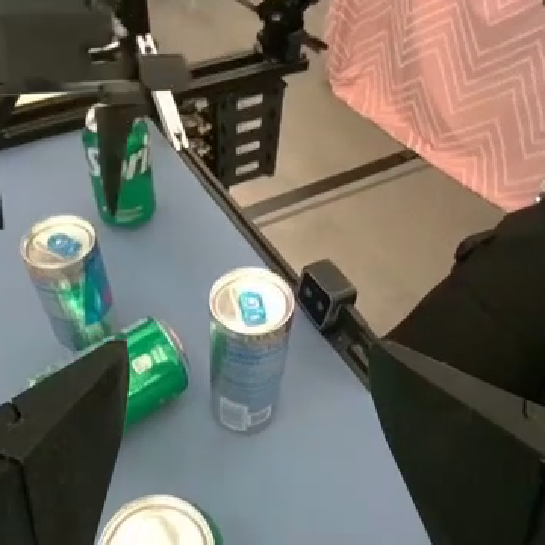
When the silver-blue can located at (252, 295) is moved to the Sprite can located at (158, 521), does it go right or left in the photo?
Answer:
Left
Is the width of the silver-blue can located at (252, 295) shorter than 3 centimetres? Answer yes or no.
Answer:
No
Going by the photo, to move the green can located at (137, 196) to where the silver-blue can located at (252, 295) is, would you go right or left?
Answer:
Right
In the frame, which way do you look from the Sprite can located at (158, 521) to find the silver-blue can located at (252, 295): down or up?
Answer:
Up
